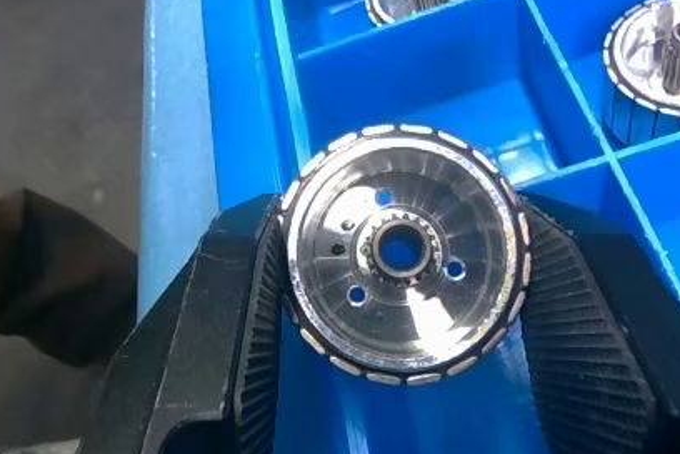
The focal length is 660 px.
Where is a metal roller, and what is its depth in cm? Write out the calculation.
Position in the image: (404, 224)
Edges: (289, 261), (529, 246)
Size in pixels = √((529 - 289)² + (261 - 246)²) = 240 px
Real size ≈ 3.3 cm
Distance from the camera = focal length × real size / size in pixels = 660 × 3.3 / 240 = 9.1 cm
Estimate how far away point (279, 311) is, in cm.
8.9
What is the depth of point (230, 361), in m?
0.064
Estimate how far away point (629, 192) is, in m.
0.113
